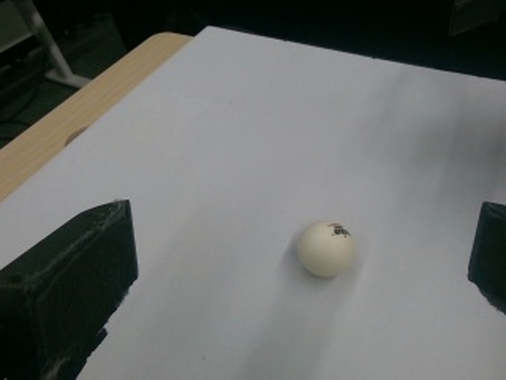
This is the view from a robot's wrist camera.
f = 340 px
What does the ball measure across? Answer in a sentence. The physical width of the ball comes out to 40 mm.
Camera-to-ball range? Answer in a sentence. The picture puts the ball at a depth of 231 mm.
